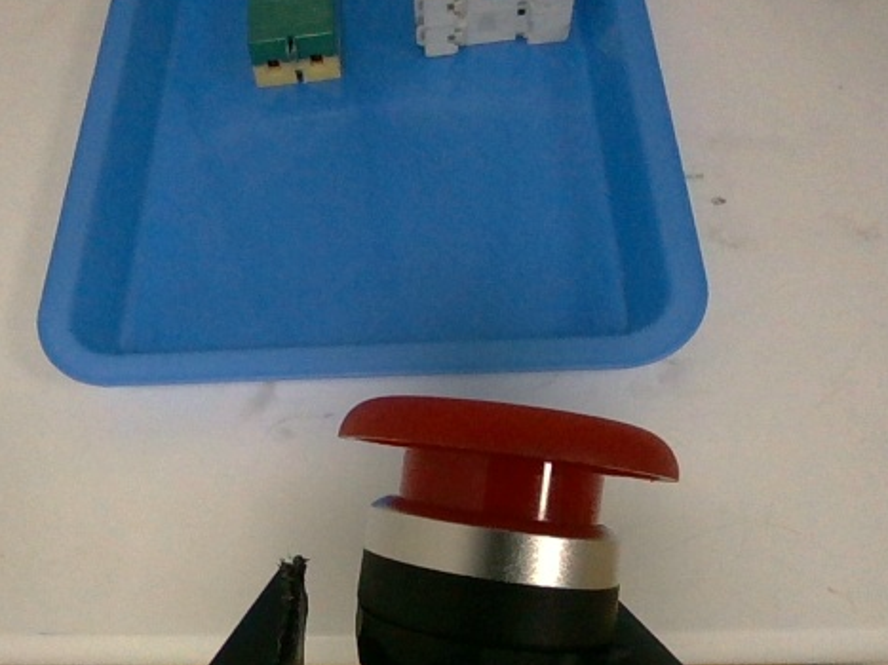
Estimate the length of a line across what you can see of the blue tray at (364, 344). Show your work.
Physical span ≈ 26.5 cm
Edge pixels: (73, 165), (681, 165)
Span in pixels = 681 - 73 = 608 px
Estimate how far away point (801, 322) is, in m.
0.306
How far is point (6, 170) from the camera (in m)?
0.391
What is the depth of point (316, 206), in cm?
35.7
